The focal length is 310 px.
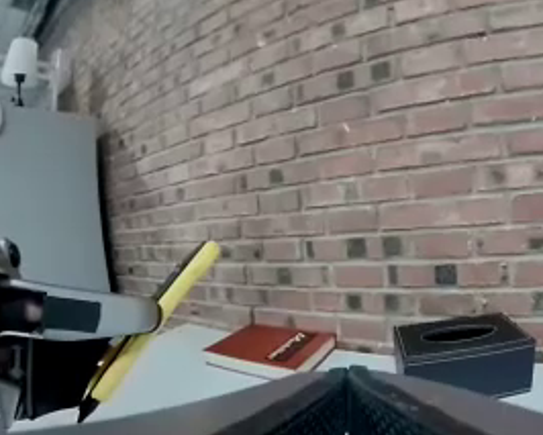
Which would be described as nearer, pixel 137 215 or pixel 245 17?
pixel 245 17

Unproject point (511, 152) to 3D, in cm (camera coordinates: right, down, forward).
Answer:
(39.5, -11.3, 40.8)

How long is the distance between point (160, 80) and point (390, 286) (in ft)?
3.018

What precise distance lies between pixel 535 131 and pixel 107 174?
1.367 meters

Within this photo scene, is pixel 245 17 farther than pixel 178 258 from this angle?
No

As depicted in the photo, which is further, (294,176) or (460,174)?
(294,176)

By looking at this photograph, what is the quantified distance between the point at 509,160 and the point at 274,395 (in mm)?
529

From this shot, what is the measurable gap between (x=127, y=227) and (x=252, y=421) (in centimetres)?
118.0

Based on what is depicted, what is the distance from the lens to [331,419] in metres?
0.095

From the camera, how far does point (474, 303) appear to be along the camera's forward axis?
46.5 centimetres

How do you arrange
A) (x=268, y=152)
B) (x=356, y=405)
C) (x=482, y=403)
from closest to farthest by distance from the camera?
(x=482, y=403) → (x=356, y=405) → (x=268, y=152)

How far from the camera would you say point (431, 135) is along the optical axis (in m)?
0.491

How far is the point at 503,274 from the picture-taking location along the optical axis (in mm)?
431

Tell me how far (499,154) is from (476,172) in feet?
0.168

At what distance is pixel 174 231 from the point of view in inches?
37.74

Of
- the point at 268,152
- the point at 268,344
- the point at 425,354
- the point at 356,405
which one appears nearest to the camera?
the point at 356,405

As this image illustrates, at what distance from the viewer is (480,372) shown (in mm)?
342

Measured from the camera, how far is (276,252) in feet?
2.386

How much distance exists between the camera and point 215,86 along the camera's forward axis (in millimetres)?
811

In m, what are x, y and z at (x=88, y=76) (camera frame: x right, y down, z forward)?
(-0.864, -0.626, 1.324)

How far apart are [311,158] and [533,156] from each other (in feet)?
1.425

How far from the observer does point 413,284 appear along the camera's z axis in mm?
535

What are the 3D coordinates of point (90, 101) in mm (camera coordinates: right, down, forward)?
(-818, -499, 1302)
